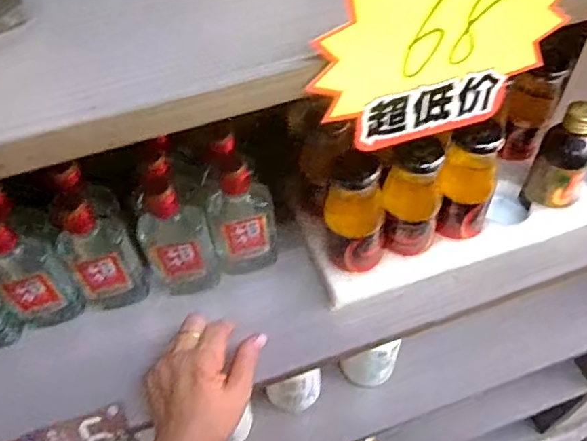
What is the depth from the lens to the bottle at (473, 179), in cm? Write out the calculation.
Edges: (477, 123), (457, 240)
Actual size across the line of sight: about 10.6 cm
Size in the image = sqrt((477 - 457)^2 + (240 - 123)^2) = 119 px
Focal length: about 530 px
Depth = focal length * actual size / size in the image = 530 * 10.6 / 119 = 47.2 cm
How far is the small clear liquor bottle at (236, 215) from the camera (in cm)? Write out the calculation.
Edges: (231, 158), (260, 269)
Actual size across the line of sight: about 10.5 cm
Size in the image = sqrt((260 - 231)^2 + (269 - 158)^2) = 115 px
Depth = focal length * actual size / size in the image = 530 * 10.5 / 115 = 48.4 cm
